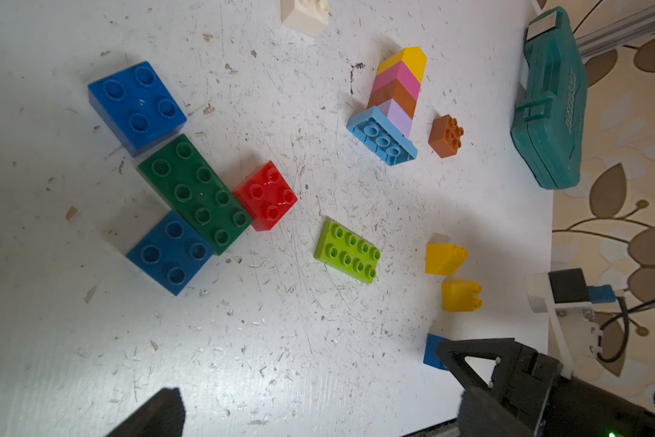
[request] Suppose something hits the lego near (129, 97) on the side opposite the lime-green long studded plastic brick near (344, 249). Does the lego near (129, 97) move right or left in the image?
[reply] right
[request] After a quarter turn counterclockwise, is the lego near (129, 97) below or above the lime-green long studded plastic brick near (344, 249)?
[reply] below
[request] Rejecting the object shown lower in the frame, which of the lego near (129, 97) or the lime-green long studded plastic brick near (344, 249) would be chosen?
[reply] the lego
